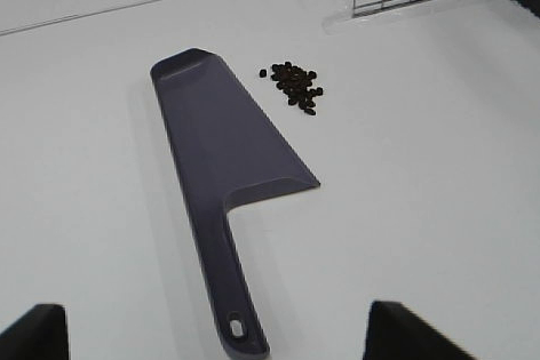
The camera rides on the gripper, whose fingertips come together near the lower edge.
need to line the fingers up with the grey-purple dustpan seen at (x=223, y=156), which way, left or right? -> right
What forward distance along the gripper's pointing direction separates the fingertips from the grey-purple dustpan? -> 39.0 cm
